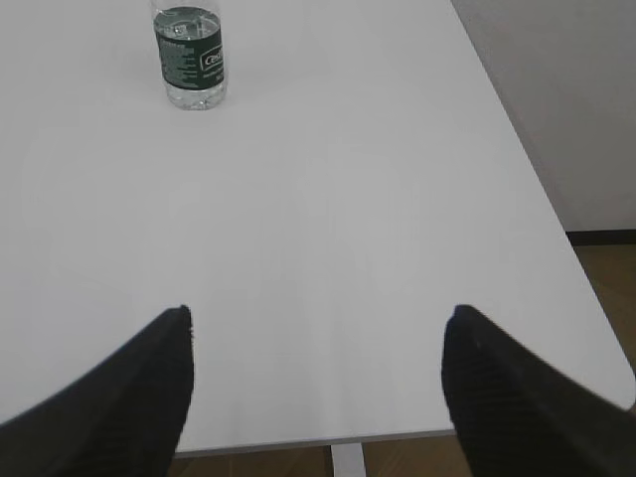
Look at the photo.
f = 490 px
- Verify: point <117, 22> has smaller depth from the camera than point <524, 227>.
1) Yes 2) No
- 2)
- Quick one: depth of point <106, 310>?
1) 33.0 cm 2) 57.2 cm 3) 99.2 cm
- 1)
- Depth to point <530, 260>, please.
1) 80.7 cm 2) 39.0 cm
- 2)
